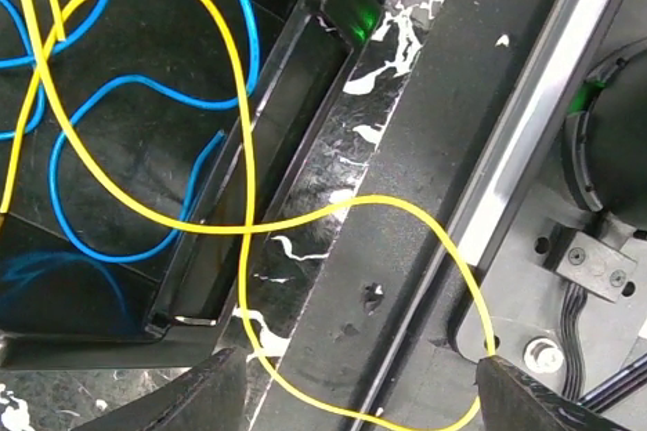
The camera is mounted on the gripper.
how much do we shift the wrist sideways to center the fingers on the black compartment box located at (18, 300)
Left 8.4 cm.
